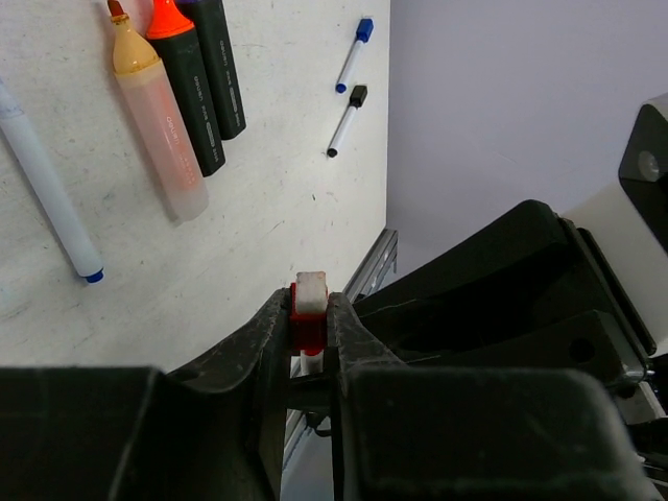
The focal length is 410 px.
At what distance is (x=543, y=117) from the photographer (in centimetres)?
57.0

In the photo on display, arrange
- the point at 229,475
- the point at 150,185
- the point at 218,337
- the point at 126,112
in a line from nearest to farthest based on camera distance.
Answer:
the point at 229,475 < the point at 126,112 < the point at 150,185 < the point at 218,337

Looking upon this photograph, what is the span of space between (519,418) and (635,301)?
13.5cm

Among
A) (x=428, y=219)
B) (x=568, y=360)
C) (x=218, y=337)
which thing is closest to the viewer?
(x=568, y=360)

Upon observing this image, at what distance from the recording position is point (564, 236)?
143 mm

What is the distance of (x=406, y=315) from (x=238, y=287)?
16.4 centimetres

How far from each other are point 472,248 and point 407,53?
1.714 ft

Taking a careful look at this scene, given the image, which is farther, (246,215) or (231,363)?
(246,215)

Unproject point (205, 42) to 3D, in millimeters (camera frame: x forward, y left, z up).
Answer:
(206, 61, 107)

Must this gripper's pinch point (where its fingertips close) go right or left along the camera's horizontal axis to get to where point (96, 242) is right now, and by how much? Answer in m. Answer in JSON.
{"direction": "left", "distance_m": 0.097}

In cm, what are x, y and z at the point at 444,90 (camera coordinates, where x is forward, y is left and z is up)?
(59.7, -17.3, 24.1)

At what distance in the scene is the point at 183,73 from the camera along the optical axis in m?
0.194

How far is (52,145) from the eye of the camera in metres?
0.157

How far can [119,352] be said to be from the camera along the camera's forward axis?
0.666ft

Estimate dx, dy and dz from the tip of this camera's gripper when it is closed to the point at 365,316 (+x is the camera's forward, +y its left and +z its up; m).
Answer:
(0.012, -0.021, -0.008)

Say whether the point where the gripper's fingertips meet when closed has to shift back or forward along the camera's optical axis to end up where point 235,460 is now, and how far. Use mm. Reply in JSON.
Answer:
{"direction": "back", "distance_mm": 86}

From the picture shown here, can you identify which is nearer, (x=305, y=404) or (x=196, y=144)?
(x=305, y=404)

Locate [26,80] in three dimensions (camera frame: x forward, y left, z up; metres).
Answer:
(0.145, 0.107, 0.062)

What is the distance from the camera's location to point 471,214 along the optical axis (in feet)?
2.232

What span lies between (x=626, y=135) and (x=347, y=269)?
0.420 m

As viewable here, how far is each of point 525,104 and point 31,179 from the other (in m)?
0.601

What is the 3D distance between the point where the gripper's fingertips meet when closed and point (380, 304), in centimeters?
3.0

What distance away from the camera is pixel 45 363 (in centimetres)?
16.7

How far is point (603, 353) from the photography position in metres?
0.119

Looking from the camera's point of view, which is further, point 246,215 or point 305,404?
point 246,215

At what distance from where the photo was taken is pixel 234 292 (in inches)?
11.52

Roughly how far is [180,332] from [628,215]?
22.7 centimetres
